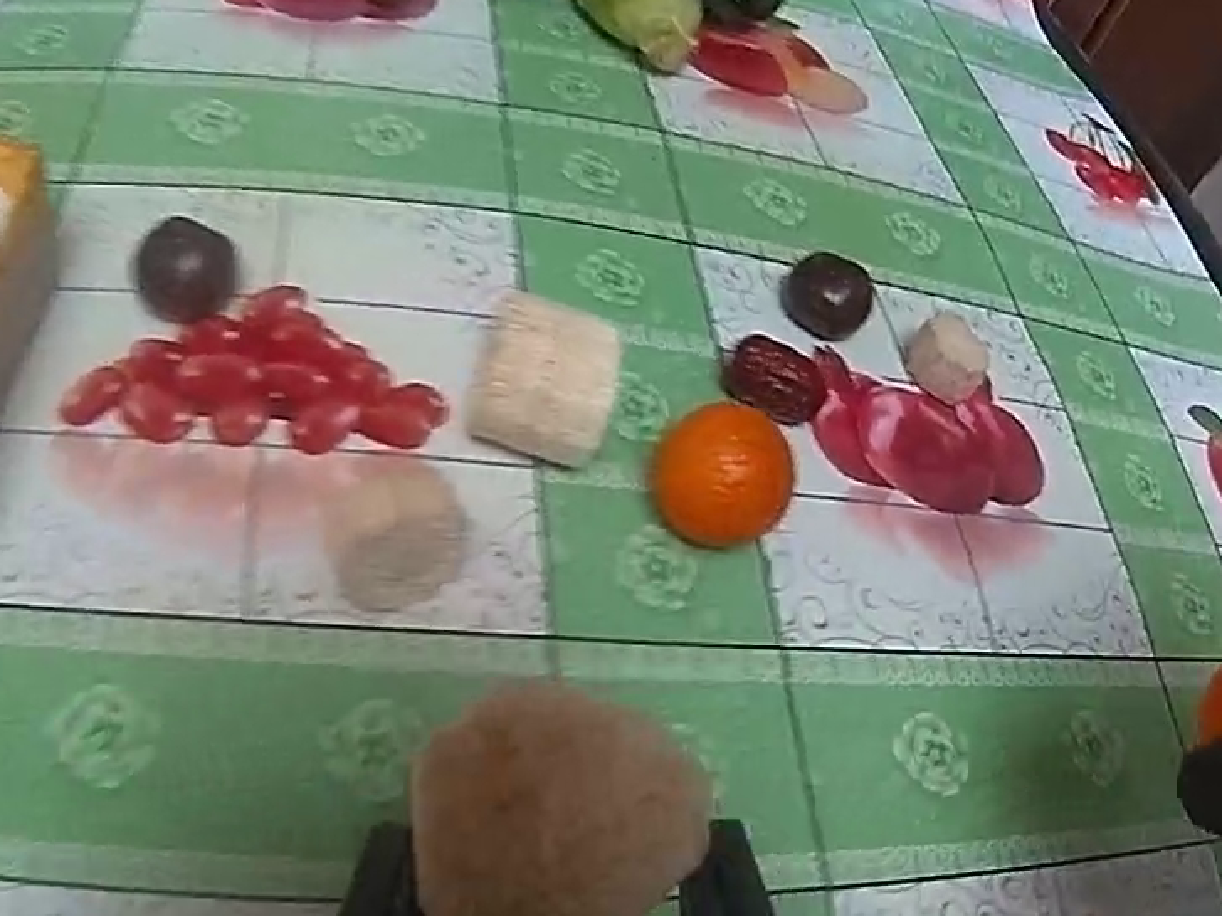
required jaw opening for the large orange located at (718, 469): 1.3in.
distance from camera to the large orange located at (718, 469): 9.2in.
